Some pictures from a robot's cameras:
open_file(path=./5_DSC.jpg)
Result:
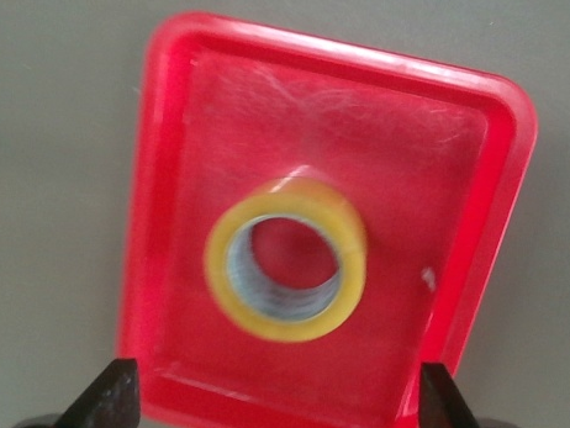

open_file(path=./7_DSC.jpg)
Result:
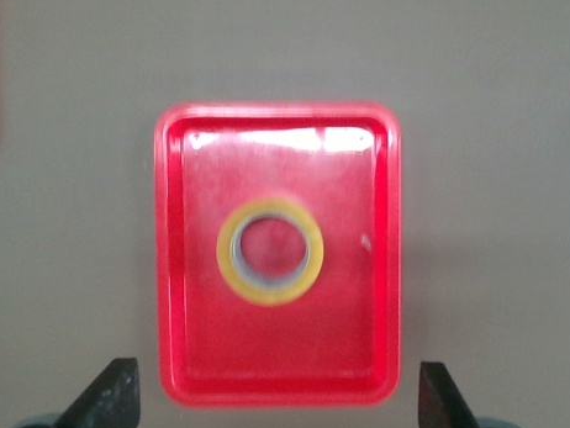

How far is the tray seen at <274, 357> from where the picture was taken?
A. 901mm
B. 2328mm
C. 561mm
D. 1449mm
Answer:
C
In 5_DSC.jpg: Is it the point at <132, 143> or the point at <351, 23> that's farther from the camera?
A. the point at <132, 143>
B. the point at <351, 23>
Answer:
A
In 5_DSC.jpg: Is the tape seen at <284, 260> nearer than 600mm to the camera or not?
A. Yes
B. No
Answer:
A
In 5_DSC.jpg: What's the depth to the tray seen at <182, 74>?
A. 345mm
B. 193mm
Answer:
A
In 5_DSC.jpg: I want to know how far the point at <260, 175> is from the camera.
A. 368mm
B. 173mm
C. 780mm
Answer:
A
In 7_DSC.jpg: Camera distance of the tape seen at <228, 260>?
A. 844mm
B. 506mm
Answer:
B
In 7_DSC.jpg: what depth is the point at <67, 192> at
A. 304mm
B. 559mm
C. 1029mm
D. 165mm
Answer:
B
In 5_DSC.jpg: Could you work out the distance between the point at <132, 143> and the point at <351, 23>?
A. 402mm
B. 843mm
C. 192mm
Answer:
C
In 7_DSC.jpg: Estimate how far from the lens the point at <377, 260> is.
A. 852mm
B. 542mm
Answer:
B
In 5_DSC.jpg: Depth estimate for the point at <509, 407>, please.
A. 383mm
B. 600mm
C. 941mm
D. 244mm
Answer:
A
